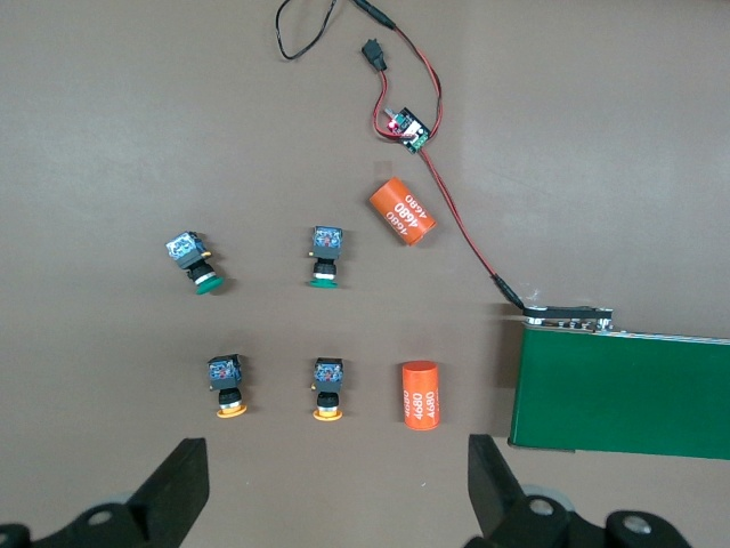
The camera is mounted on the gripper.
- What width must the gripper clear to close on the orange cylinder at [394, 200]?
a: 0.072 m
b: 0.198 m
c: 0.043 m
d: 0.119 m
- c: 0.043 m
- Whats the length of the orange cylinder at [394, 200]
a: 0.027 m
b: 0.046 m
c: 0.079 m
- c: 0.079 m
